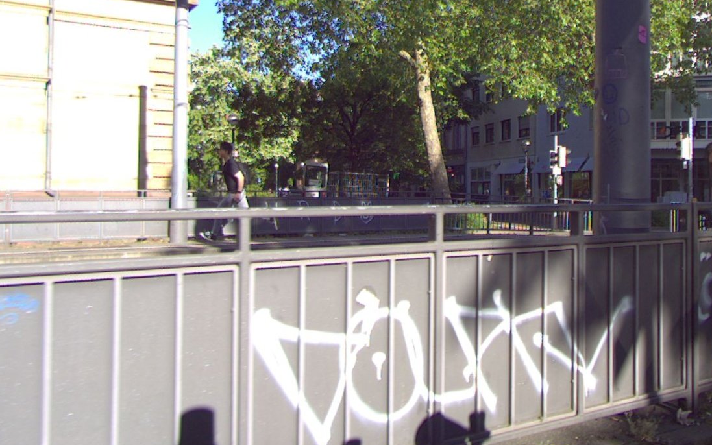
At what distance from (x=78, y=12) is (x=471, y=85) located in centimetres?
3857

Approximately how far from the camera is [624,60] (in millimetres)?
2906

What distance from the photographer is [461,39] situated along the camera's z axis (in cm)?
2125

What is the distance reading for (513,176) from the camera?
46.1 m

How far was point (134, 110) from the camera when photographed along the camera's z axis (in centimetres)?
1757

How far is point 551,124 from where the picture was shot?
38496mm

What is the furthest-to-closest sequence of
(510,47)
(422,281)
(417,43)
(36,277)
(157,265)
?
1. (510,47)
2. (417,43)
3. (157,265)
4. (36,277)
5. (422,281)

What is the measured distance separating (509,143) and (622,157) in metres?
42.2

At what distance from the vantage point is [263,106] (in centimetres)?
3095

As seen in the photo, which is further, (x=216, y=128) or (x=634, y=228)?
(x=216, y=128)

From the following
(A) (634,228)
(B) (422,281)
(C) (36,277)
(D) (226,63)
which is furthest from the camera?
(D) (226,63)

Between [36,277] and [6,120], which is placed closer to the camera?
[36,277]

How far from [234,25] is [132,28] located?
26.5 ft

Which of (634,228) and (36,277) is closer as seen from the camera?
(634,228)

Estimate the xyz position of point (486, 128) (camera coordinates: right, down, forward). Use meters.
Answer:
(10.17, -6.98, 48.71)

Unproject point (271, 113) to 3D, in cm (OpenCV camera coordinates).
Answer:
(-413, -522, 3179)

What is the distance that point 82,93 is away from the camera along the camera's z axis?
1693 cm

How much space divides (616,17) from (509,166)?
139 ft

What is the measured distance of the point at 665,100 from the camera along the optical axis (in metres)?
29.7

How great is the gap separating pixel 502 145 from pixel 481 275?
37394mm

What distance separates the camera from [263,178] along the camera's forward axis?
11.2 meters

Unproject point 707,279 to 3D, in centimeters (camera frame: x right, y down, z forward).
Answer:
(169, 27, 298)

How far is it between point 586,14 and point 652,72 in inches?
1204
